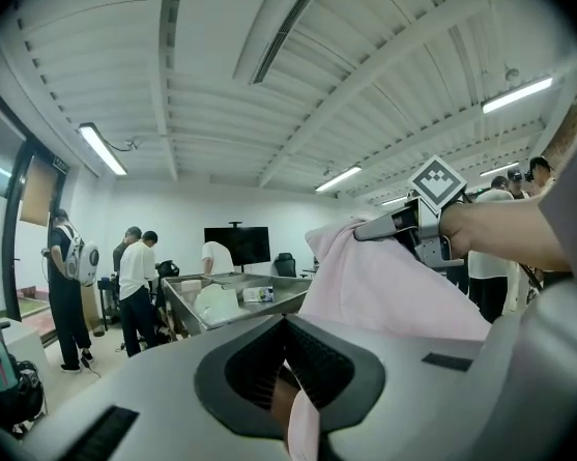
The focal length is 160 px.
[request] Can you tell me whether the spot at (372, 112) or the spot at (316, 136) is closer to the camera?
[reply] Of the two, the spot at (372, 112) and the spot at (316, 136), the one nearest the camera is the spot at (372, 112).
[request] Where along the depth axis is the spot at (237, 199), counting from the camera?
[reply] The distance from the camera to the spot at (237, 199) is 332cm.
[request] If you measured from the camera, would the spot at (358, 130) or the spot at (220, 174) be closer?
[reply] Of the two, the spot at (358, 130) and the spot at (220, 174), the one nearest the camera is the spot at (358, 130).
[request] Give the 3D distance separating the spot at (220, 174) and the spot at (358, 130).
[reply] Between the spot at (220, 174) and the spot at (358, 130), the distance is 282cm.
